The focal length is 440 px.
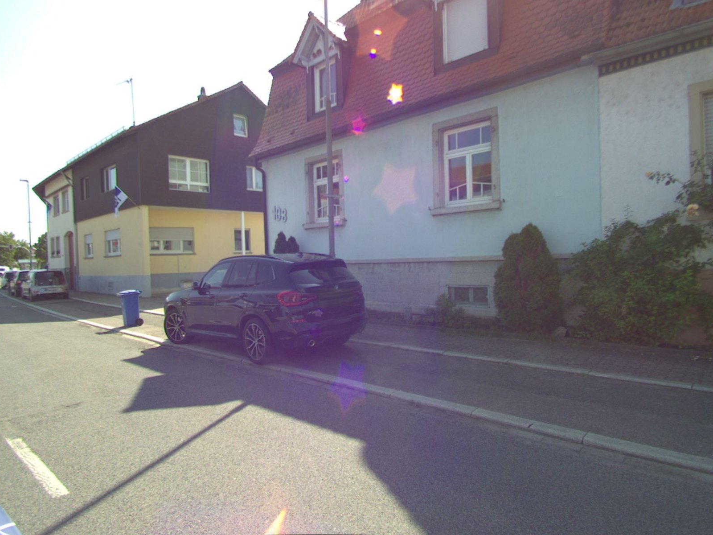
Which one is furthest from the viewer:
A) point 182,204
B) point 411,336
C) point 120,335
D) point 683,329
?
point 182,204

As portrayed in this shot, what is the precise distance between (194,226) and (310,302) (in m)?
18.2

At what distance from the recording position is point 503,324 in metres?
8.72

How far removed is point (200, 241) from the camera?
22886 mm

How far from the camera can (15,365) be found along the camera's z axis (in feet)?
23.0

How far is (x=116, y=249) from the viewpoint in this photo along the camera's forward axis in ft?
73.1

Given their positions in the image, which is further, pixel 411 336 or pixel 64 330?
pixel 64 330

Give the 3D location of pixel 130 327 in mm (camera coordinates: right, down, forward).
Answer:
(-5951, 1527, 11277)

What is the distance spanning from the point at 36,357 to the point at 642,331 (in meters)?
10.1

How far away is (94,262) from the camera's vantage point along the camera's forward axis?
23.9 m

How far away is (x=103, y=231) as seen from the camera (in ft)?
74.6

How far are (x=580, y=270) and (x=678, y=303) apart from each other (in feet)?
4.30

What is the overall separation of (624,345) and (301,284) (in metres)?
4.80

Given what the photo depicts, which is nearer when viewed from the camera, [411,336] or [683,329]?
[683,329]

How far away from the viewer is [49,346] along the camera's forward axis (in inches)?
352

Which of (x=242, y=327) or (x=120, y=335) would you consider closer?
(x=242, y=327)

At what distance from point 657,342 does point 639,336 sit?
25cm

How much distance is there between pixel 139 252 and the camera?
1979 centimetres

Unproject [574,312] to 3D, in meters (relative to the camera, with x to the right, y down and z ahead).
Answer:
(3.76, 0.76, 8.05)

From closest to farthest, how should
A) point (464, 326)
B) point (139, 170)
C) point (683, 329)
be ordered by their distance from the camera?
point (683, 329), point (464, 326), point (139, 170)

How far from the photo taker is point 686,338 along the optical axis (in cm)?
705

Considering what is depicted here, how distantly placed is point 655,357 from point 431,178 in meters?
5.22

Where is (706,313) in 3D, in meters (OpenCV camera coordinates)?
(5.07, 0.65, 6.89)
